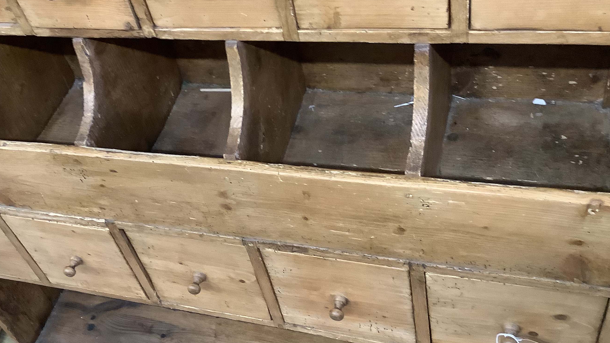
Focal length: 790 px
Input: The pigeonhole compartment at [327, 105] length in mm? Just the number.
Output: 254
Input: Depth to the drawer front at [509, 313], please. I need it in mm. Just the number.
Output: 882
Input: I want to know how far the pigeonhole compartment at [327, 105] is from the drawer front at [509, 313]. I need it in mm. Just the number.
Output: 414
